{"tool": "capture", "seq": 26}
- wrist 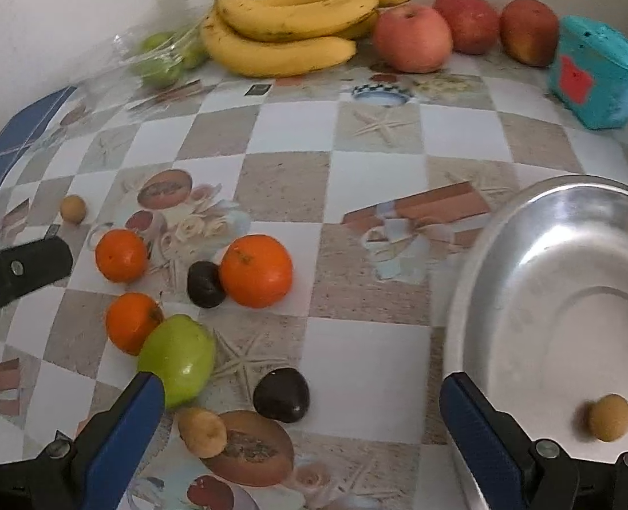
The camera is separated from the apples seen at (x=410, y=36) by 25.1 cm.
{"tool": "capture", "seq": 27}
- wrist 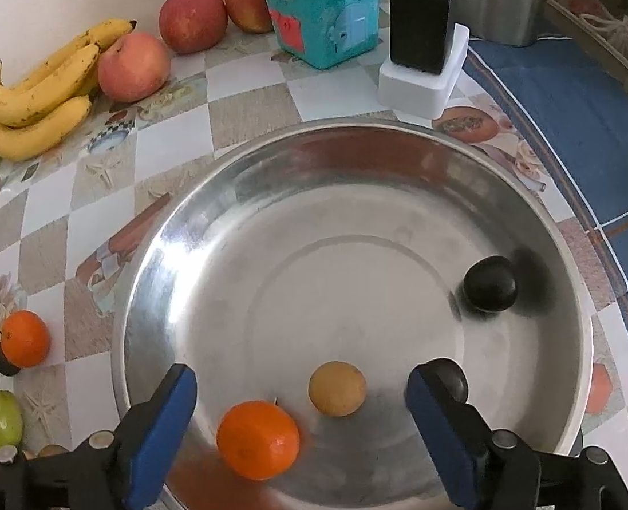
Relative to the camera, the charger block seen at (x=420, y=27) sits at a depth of 18.0 cm.
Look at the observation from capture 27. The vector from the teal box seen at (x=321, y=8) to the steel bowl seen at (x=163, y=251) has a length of 20.4 cm.
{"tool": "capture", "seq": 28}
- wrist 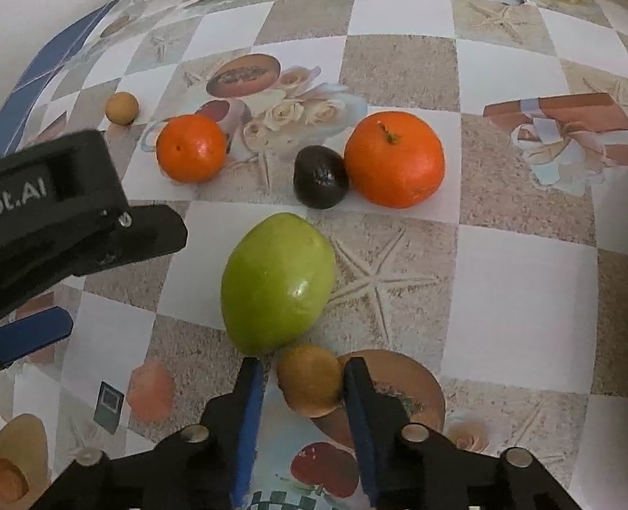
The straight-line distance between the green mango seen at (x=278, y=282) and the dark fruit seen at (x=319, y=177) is 4.9 cm.
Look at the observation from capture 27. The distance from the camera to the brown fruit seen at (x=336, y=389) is 14.2 cm.
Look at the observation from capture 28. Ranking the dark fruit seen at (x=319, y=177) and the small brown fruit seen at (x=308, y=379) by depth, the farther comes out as the dark fruit.
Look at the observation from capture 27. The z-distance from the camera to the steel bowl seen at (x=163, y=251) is 17.7 cm.
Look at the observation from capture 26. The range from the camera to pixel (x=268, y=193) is 23.7 cm.
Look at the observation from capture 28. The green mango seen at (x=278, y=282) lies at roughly 11.4 cm from the camera.
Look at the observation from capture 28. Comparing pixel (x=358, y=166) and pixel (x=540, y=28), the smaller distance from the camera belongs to pixel (x=358, y=166).
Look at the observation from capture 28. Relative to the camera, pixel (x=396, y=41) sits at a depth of 17.9 cm.
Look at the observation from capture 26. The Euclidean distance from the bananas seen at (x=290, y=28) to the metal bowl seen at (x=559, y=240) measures 27.9 cm.
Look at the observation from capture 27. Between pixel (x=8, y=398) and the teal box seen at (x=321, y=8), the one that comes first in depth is pixel (x=8, y=398).
